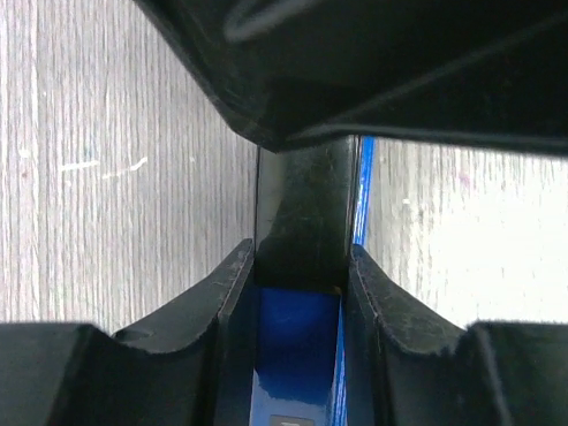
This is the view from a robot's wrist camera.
[request] Let me know the depth of point <152, 271>. In inches, please.
[reply] About 7.1 inches from the camera.
[request] Estimate how far from the lens point <146, 53> is. In inches, please.
[reply] Its depth is about 7.1 inches.
[request] distance from camera to point <474, 157>? In inches, please.
[reply] Close to 6.3 inches.
[request] Is point <240, 90> less than 5 inches out from the lens?
[reply] yes
[request] What distance is point <361, 354> from the camera at? In inches, please.
[reply] 3.1 inches, roughly.
[request] Which one's further back, point <416, 160> or point <275, 324>?
[reply] Point <416, 160> is more distant.
